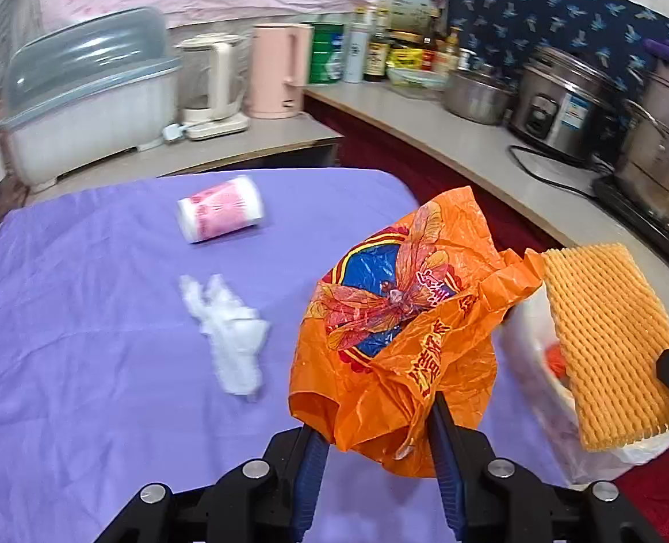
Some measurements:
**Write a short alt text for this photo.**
A black gripper holds a crumpled plastic wrapper above a table in a kitchen area.

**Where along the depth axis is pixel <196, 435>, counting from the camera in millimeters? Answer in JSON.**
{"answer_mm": 226}

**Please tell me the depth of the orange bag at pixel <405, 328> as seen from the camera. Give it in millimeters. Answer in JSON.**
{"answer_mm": 120}

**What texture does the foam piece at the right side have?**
A bumpy, net-like mesh

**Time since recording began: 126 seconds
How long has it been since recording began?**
It has been 126 seconds since recording began.

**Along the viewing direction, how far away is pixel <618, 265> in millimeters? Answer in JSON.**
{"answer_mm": 147}

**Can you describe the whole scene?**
A gripper is holding a crumpled wrapper over a cloth-covered table, where a paper cup lies on its side near a crumpled white tissue. Counters around the table hold kettles, bottles, pots and a cooker. A bin with a light-coloured liner stands to the right of the table.

